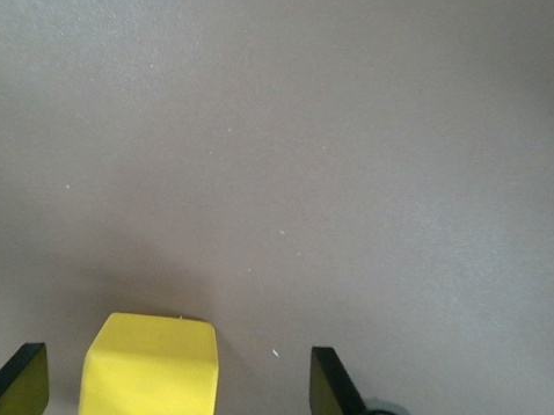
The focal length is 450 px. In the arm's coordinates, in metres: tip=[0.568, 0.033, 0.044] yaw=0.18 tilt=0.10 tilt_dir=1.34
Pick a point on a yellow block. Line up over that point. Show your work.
Yellow block: at (148, 383)
Where the gripper would land: (183, 354)
Gap right in the image ~ -0.011 m
Gap up in the image ~ -0.007 m
Image right, in the arm's axes = (cos(yaw), sin(yaw)) = (cos(0.18), sin(0.18)) = (0.984, 0.179)
Image up, in the arm's axes = (-sin(yaw), cos(yaw)) = (-0.179, 0.984)
Move = gap right * image right + gap up * image up = -0.011 * (0.984, 0.179) + (-0.007) * (-0.179, 0.984) = (-0.010, -0.009) m
Target = tip + move = (0.568, 0.033) + (-0.010, -0.009) = (0.558, 0.024) m
Distance to move = sqrt((-0.010)**2 + (-0.009)**2) = 0.013 m
Lined up before the move (within 0.02 m)? 0.013 < 0.02, so yes
